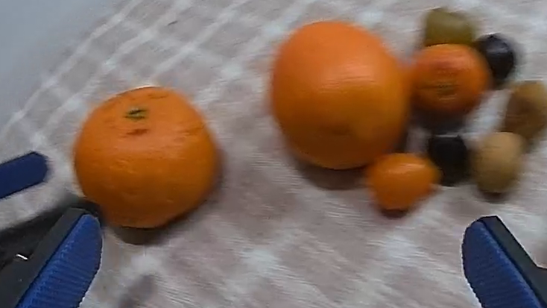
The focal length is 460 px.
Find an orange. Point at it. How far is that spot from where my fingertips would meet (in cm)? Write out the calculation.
Where the fingertips would meet: at (281, 216), depth ≈ 12.9 cm
Orange: at (144, 154), depth ≈ 19.6 cm
Ahead = object depth - fingertip depth = 19.6 - 12.9 = 6.7 cm
Right of the fingertips ≈ -6.0 cm
Down from the fingertips ≈ -0.8 cm
Total distance = √(ahead² + right² + down²) = √(6.7² + (-6.0)² + (-0.8)²) = 9.0 cm
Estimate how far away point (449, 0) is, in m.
0.269
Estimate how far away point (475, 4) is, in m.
0.260
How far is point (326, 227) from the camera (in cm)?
19.9
